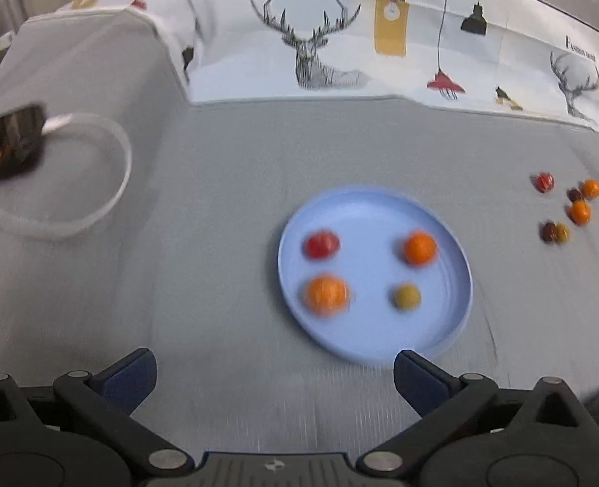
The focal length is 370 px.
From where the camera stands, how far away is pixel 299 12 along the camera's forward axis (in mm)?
537

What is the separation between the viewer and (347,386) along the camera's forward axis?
0.989ft

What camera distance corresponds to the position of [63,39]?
1.006 feet

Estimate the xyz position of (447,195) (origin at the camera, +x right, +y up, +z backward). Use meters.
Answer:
(0.191, 0.064, -0.444)

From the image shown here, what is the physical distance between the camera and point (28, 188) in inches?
8.21

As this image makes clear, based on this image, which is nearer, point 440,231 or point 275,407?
point 275,407

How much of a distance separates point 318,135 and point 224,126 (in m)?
0.128

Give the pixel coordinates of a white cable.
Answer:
[128,164]

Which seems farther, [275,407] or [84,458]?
[275,407]

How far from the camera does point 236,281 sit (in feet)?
1.140

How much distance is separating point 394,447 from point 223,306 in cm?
28.3

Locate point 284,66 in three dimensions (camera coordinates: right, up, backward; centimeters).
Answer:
(-2.2, 29.5, -55.9)

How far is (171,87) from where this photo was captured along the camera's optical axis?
437mm

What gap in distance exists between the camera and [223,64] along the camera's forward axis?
1.779 feet

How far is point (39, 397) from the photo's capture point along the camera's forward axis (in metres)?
0.074

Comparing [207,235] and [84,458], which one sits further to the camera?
[207,235]

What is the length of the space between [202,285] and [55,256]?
0.150m

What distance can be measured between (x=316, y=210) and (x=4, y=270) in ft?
0.972
